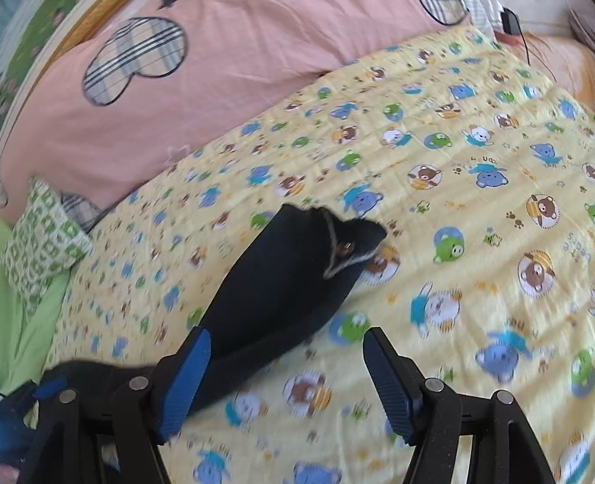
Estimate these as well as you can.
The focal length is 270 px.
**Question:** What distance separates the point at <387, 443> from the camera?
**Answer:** 0.110 m

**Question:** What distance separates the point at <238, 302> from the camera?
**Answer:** 0.197 m

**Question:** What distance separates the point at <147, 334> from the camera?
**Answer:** 0.275 m

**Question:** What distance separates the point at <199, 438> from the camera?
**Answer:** 0.154 m

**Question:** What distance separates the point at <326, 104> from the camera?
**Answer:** 0.336 m

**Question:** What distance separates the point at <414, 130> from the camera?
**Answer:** 0.242 m

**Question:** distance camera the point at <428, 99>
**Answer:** 0.256 m

